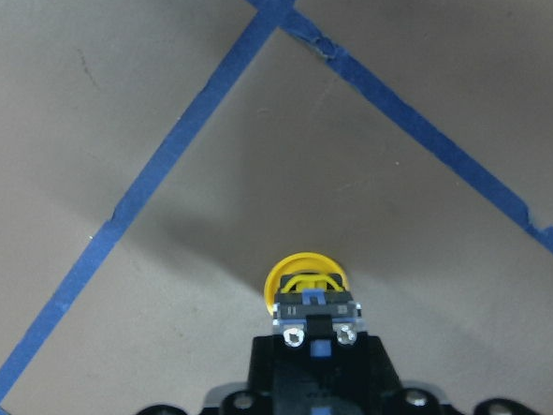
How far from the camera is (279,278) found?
0.202m

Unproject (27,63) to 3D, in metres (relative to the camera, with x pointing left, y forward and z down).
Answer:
(0.108, 0.189, -0.063)

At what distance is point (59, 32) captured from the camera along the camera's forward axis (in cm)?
18.7

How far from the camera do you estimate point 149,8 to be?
18.5 cm

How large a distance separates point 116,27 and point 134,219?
0.084 metres

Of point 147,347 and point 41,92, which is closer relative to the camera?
point 41,92

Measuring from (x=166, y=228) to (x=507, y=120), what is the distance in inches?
6.39

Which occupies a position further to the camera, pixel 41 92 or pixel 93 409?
pixel 93 409

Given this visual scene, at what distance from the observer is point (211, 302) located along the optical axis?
0.209m

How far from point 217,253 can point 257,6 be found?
0.111 meters

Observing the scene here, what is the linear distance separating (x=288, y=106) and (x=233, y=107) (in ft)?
0.080

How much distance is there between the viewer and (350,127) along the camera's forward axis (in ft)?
0.635

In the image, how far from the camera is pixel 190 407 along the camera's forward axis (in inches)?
8.65

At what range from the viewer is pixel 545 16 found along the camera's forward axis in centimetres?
18.4

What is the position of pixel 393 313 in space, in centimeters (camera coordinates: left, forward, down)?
(-5.7, 21.0, 5.1)

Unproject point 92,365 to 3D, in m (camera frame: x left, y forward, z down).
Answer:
(0.091, 0.216, 0.078)

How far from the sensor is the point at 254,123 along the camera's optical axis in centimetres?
19.4

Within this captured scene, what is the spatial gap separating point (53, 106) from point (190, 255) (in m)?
0.089

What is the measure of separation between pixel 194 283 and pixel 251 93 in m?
0.092

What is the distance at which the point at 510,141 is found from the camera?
19.4 centimetres

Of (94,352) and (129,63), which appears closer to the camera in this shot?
(129,63)
